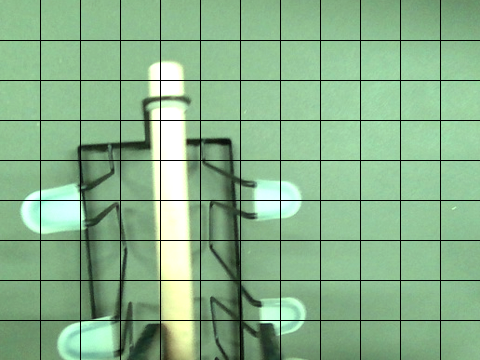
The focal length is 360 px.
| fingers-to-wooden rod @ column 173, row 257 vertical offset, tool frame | Up 4.8 centimetres |
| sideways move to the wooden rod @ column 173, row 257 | Left 1.5 centimetres |
